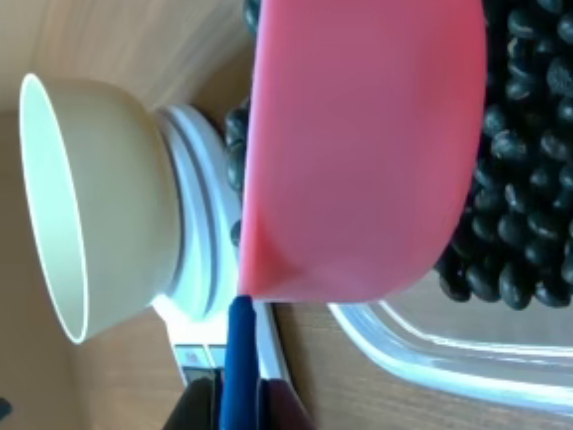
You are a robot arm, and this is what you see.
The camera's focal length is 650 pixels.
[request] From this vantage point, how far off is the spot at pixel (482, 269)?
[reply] Looking through the camera, the spot at pixel (482, 269) is about 0.168 m away.
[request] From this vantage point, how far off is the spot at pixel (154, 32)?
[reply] Looking through the camera, the spot at pixel (154, 32) is about 0.468 m away.
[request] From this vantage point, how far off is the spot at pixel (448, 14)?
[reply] Looking through the camera, the spot at pixel (448, 14) is about 0.104 m away.
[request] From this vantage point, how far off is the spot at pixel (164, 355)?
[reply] Looking through the camera, the spot at pixel (164, 355) is about 0.592 m away.
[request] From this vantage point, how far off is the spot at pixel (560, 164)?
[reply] Looking through the camera, the spot at pixel (560, 164) is about 0.157 m away.
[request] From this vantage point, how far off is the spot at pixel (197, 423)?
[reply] Looking through the camera, the spot at pixel (197, 423) is about 0.078 m away.
